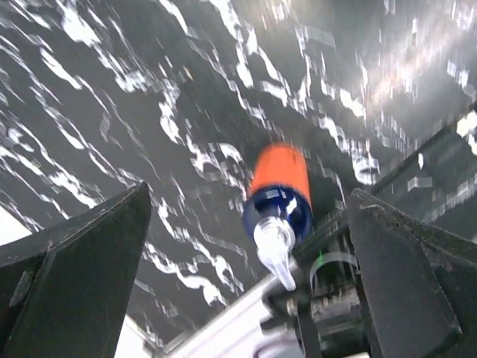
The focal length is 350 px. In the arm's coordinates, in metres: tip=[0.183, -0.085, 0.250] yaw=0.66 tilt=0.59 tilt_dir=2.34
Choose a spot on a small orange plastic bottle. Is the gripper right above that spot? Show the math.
Small orange plastic bottle: pixel (278, 194)
Where the gripper would land: (268, 102)
Gap right in the picture ≈ 0.014 m
Gap up in the picture ≈ -0.051 m
Picture right, in the arm's axes = (cos(yaw), sin(yaw)) = (cos(0.66), sin(0.66)) = (0.790, 0.613)
Picture up, in the arm's axes = (-sin(yaw), cos(yaw)) = (-0.613, 0.790)
Move = gap right × picture right + gap up × picture up = 0.014 × (0.790, 0.613) + (-0.051) × (-0.613, 0.790) = (0.042, -0.032) m
New position = tip + move = (0.183, -0.085) + (0.042, -0.032) = (0.225, -0.117) m
Length of the move = √(0.042² + (-0.032)²) = 0.053 m
Lined up (within 0.02 m)? 0.053 ≥ 0.02, so no
